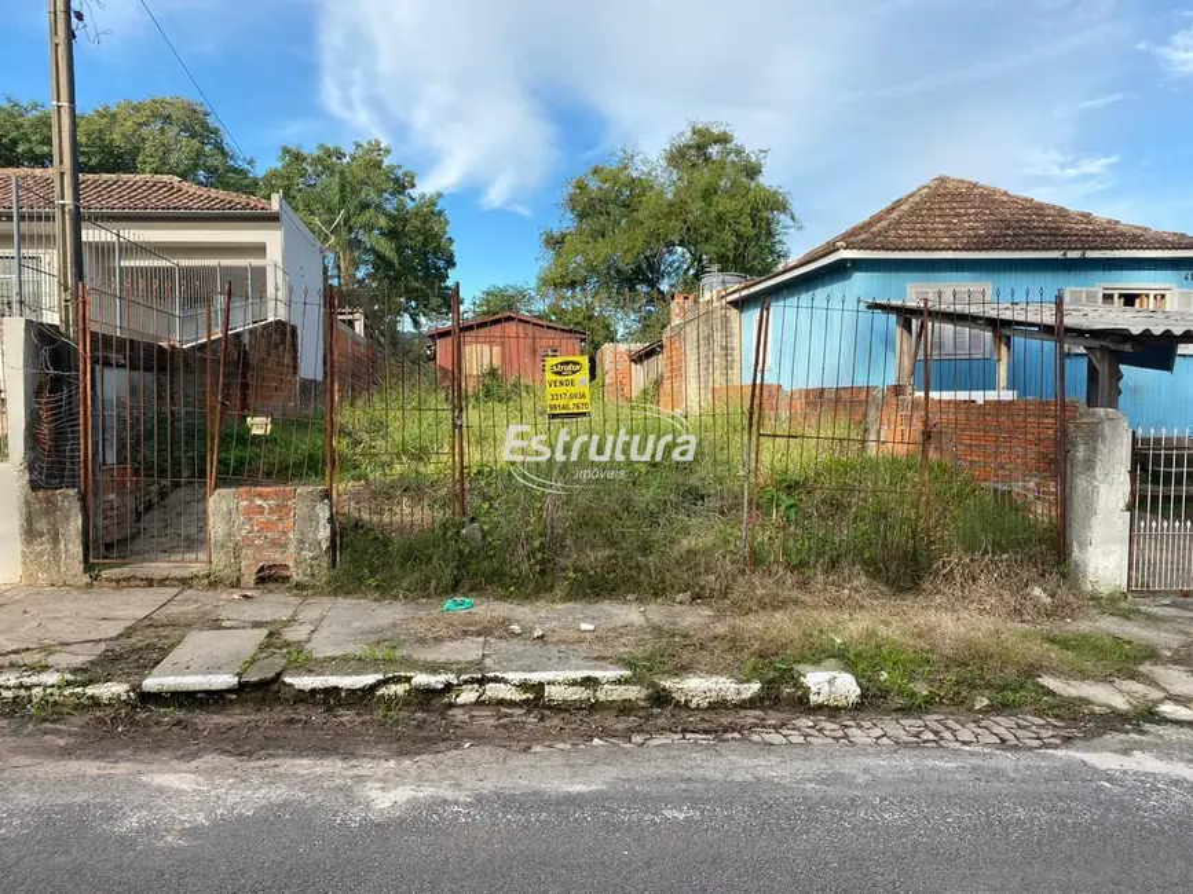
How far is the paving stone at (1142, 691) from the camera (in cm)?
457.0
